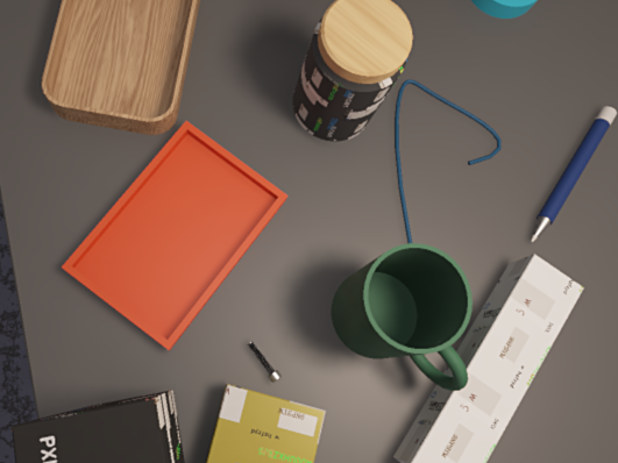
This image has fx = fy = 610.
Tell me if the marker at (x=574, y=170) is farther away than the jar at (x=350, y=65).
yes
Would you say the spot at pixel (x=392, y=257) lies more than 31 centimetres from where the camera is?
yes
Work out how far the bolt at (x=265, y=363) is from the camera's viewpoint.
~47.8 centimetres
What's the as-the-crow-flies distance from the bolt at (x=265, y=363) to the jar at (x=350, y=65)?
~23.1 centimetres
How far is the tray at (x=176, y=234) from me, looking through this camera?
~49.3 centimetres
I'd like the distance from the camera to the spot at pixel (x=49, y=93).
~48.6 centimetres
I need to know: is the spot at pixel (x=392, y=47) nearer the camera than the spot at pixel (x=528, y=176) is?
yes
